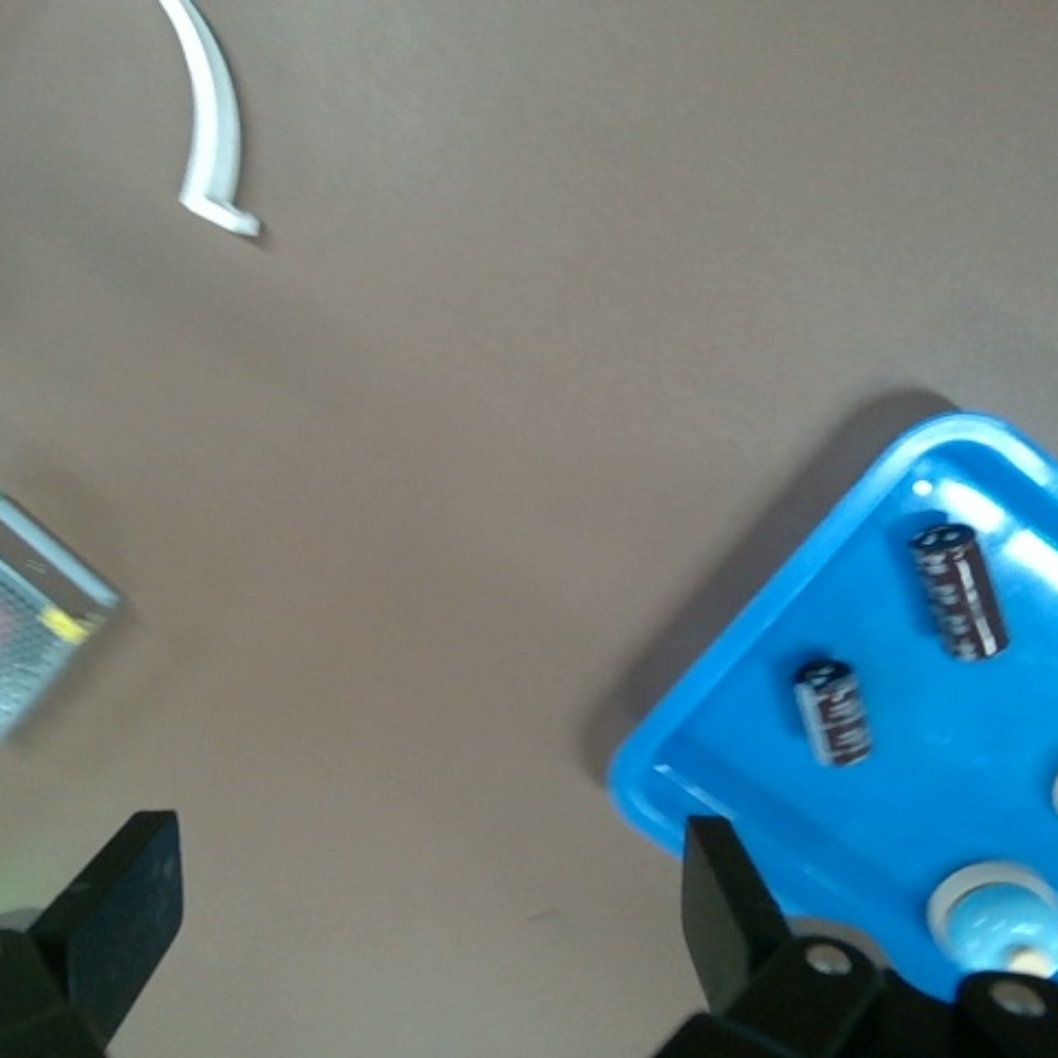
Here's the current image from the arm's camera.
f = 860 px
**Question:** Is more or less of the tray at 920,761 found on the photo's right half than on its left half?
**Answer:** more

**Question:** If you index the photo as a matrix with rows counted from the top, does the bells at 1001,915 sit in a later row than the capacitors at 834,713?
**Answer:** yes

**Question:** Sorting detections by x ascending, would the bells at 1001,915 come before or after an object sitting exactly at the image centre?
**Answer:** after

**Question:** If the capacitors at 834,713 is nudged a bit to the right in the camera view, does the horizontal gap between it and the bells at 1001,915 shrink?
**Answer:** yes

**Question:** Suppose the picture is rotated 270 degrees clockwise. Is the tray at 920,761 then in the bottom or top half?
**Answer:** top

